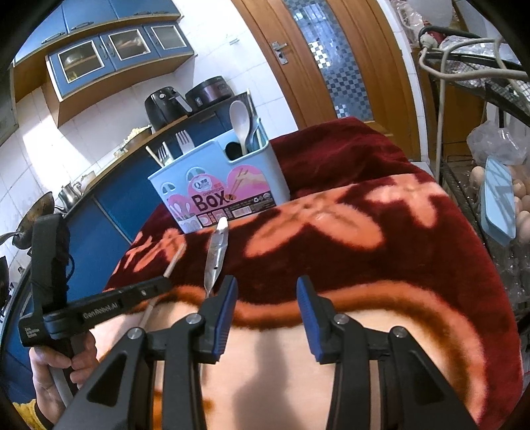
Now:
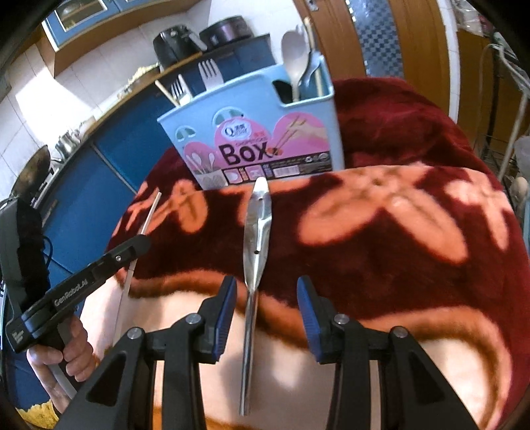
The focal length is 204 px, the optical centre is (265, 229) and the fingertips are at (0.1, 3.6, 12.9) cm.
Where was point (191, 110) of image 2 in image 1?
[171, 171]
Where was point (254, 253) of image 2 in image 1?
[214, 269]
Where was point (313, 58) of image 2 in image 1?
[253, 121]
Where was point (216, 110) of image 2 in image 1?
[187, 170]
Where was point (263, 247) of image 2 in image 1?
[220, 264]
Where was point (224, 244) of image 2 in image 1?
[194, 267]
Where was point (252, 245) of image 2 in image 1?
[212, 264]
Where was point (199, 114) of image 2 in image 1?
[176, 173]
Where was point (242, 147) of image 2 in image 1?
[208, 196]
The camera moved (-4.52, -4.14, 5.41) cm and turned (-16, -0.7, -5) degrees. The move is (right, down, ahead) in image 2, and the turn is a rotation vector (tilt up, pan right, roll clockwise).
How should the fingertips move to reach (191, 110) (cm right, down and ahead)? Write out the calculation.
Match in image 1: (171, 171)
Lens distortion: too large to triangulate
Estimated depth ≈ 16.6 cm
Right of the camera ≈ -7.3 cm
Down from the camera ≈ -11.7 cm
From the fingertips = (right, down, depth) − fingertips = (-7.3, -11.7, 16.6) − (0.1, 3.6, 12.9) = (-7.4, -15.3, 3.7) cm
Between the fingers? no
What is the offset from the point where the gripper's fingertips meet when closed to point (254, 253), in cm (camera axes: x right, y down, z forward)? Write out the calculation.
Match in image 1: (214, 269)
Lens distortion: small
With the camera's turn undone = (214, 269) rotated by (16, 0.7, 5) degrees = (216, 207)
Parallax in y = 207 − 253 = -46 px
Pixels from centre = 207 − 229 = -22 px
Depth = (focal length × move down − pixels from centre × move ahead) / parallax = (204 × (-4.14) − (-22) × 5.41) / (-46) = (-844.56 − (-119.02)) / (-46) = -725.54 / (-46) = 15.8 cm
Right of the camera = (x − centre x) × depth / focal length = (254 − 265) × 15.8 / 204 = -0.9 cm
Down from the camera = (y − centre y) × depth / focal length = (253 − 229) × 15.8 / 204 = 1.9 cm
From the fingertips = (right, down, depth) − fingertips = (-0.9, 1.9, 15.8) − (0.1, 3.6, 12.9) = (-1.0, -1.7, 2.9) cm
Between the fingers? no
